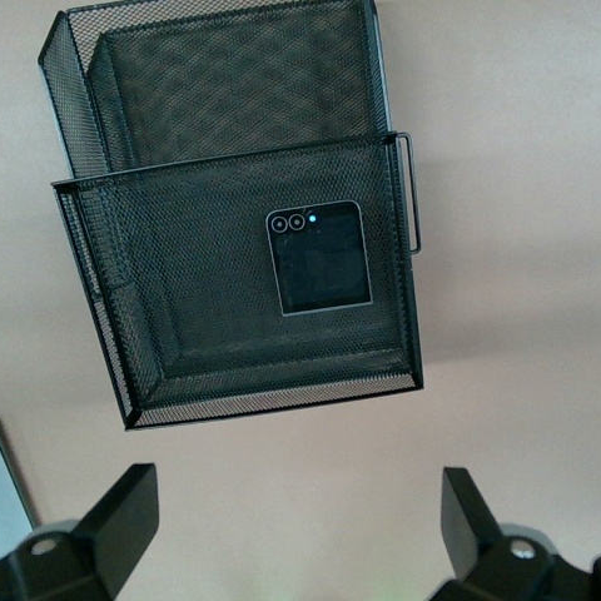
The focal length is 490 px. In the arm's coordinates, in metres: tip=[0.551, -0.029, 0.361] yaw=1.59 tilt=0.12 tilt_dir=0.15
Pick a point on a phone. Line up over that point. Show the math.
Phone: at (317, 244)
Where the gripper would land: (314, 312)
Error right in the picture ≈ 0.003 m
Error up in the picture ≈ 0.053 m
Picture right, in the arm's axes = (cos(yaw), sin(yaw)) = (cos(1.59), sin(1.59)) = (-0.019, 1.000)
Picture up, in the arm's axes = (-sin(yaw), cos(yaw)) = (-1.000, -0.019)
Move = error right × picture right + error up × picture up = 0.003 × (-0.019, 1.000) + 0.053 × (-1.000, -0.019) = (-0.053, 0.002) m
Target = tip + move = (0.551, -0.029) + (-0.053, 0.002) = (0.498, -0.027) m
Length of the move = √((-0.053)² + 0.002²) = 0.053 m
Lined up already (within 0.02 m)? 0.053 ≥ 0.02, so no
